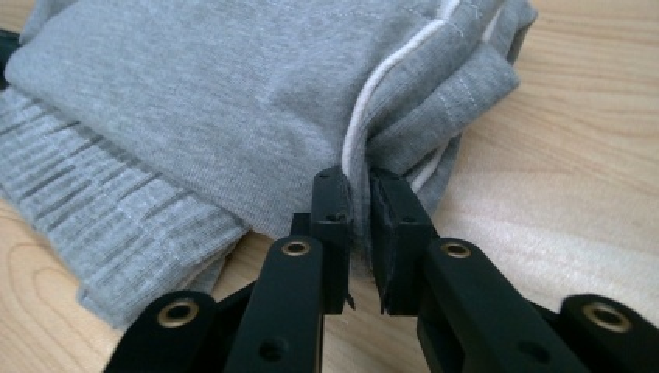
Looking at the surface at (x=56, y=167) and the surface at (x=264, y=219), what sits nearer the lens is the surface at (x=264, y=219).
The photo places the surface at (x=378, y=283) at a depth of 0.086 m.
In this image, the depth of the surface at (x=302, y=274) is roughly 0.063 m.
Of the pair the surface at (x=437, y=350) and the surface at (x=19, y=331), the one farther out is the surface at (x=19, y=331).
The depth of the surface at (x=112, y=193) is 0.125 m.
